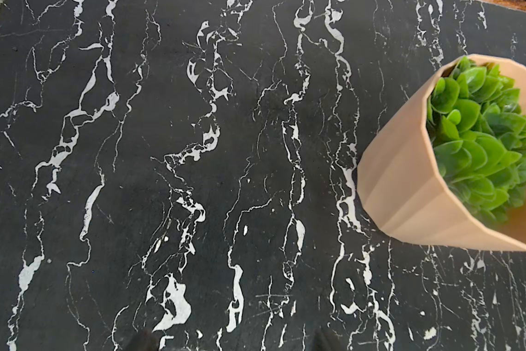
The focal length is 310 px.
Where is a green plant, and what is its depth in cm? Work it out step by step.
Pixel: (478, 128)
Edges: (444, 73), (523, 203)
Size in the image = √((523 − 444)² + (203 − 73)²) = 152 px
True size ≈ 10.4 cm
Distance from the camera = focal length × true size ÷ size in the image = 310 × 10.4 ÷ 152 = 21.2 cm
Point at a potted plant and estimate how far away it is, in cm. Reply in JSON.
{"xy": [426, 208], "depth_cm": 21.6}
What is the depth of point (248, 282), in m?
0.276
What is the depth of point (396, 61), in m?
0.372
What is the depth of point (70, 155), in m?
0.286
